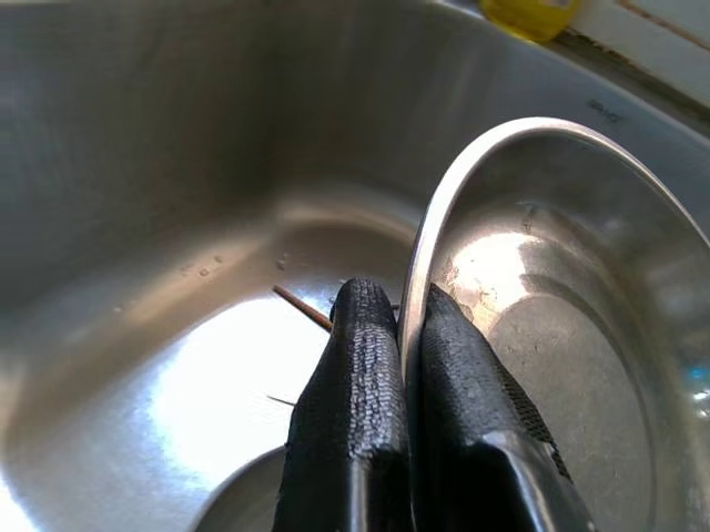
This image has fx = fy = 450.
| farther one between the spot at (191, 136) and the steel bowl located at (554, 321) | the spot at (191, 136) |
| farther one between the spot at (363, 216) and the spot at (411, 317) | the spot at (363, 216) |
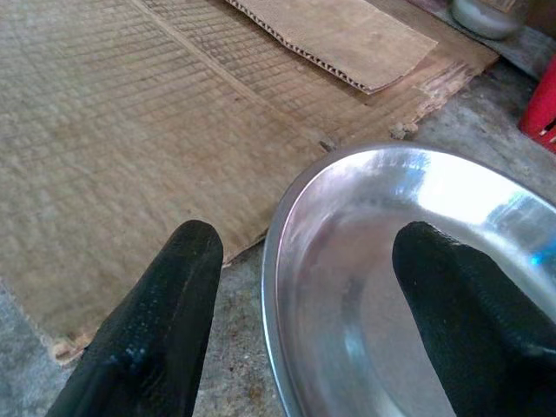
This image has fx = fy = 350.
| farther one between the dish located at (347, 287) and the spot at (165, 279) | the dish located at (347, 287) |
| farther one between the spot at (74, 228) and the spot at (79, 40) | the spot at (79, 40) |
